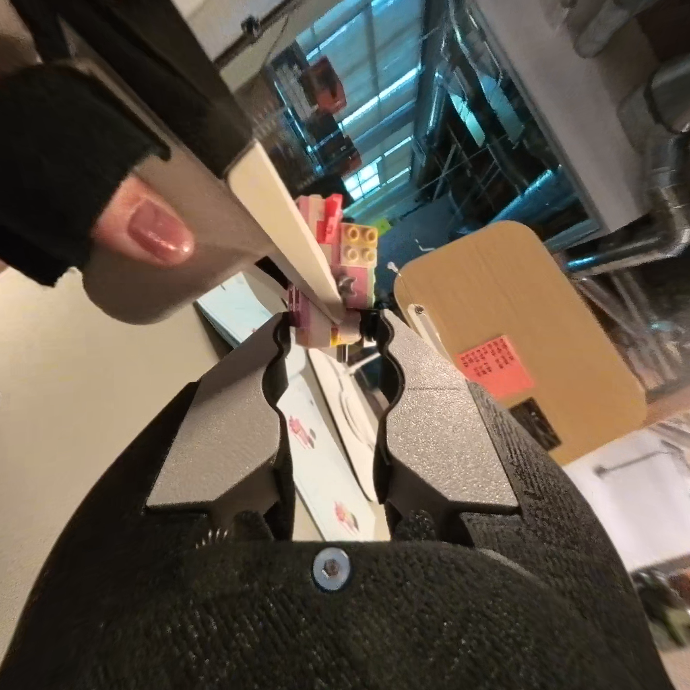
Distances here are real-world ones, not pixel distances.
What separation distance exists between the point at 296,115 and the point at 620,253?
323.2 centimetres

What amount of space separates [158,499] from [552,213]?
467.4cm

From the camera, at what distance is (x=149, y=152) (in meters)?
0.07

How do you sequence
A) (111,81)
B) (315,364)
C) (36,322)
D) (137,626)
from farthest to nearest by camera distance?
(315,364)
(36,322)
(111,81)
(137,626)

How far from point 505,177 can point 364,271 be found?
5381 mm

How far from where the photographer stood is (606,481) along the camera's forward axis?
4.35 metres

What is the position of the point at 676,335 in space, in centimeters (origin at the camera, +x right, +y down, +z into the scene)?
(259.9, -7.6, 263.9)

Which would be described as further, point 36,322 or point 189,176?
point 36,322

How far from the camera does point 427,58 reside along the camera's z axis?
4505 mm

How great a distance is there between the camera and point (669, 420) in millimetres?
3149

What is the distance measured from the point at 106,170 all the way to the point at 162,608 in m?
0.08

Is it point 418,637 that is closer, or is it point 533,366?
point 418,637

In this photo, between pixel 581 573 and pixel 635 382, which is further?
pixel 635 382

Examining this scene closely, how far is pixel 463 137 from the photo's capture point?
478.1 centimetres

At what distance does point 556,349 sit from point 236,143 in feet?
1.65

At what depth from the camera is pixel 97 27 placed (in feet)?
0.20

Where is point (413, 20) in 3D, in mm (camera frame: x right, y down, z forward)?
(829, -3979, 4005)

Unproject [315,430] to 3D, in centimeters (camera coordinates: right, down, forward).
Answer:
(-3.3, 9.3, 35.1)

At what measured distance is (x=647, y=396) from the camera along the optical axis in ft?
8.36

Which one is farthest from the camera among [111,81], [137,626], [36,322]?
[36,322]

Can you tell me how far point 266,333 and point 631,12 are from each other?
317.7 centimetres

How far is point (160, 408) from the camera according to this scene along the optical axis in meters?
0.18

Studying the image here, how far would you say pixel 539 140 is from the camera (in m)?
3.17
